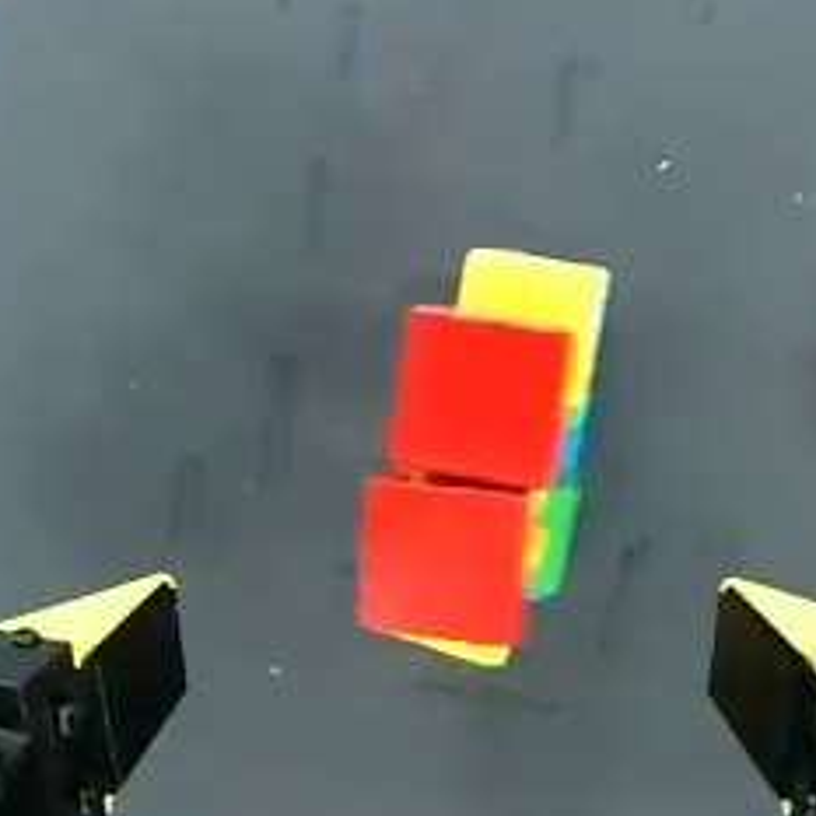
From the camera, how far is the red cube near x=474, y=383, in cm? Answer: 13.1cm.
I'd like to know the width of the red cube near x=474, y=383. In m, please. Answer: 0.030m.
